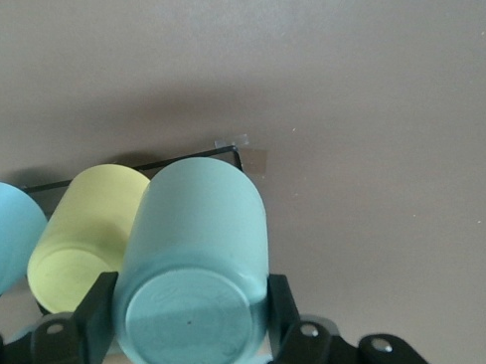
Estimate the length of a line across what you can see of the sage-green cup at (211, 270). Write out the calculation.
Physical span ≈ 5.6 cm
Opposite edges: (122, 266), (269, 274)
Span in the image = sqrt((269 - 122)^2 + (274 - 266)^2) = 147 px
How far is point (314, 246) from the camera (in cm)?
38.1
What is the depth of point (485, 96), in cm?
34.5
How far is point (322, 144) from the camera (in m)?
0.35
